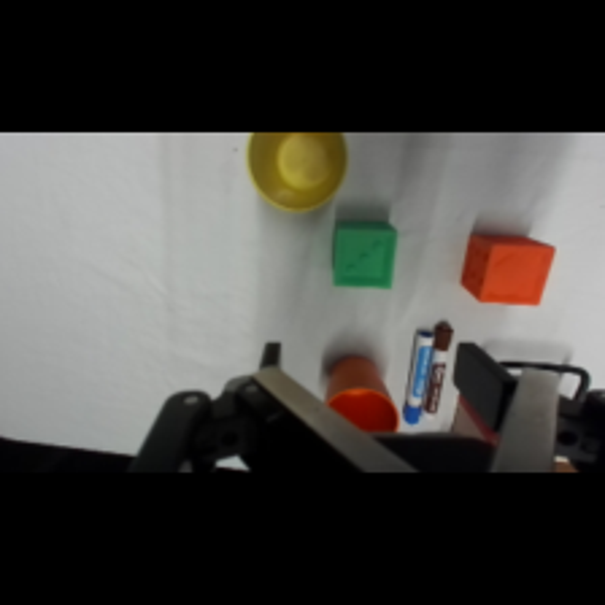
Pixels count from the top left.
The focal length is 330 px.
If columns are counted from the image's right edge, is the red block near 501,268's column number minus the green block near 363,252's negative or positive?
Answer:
Negative.
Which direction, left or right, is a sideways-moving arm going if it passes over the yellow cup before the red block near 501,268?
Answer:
Right.
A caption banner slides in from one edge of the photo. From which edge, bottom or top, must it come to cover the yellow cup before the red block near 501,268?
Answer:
Top.
